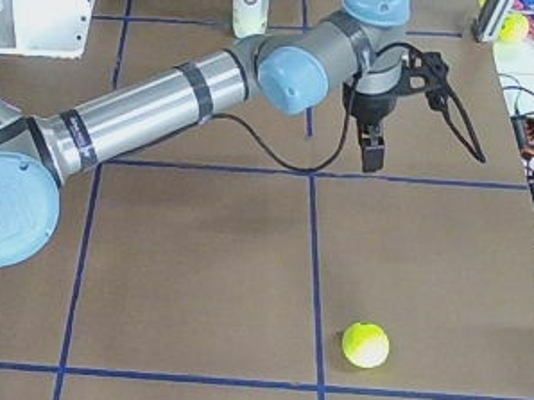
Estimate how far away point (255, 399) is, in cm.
99.8
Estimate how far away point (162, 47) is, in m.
1.431
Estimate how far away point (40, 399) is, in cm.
100.0
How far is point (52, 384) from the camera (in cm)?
101.0
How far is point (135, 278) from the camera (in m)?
1.114
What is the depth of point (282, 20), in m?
1.478
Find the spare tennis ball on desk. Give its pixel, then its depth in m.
(515, 29), 1.550 m
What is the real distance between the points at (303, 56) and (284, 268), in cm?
47.3
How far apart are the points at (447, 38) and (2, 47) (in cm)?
96.4
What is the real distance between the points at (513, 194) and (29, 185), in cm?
94.9
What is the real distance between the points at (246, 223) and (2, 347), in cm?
45.8
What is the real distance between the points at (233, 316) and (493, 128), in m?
0.661
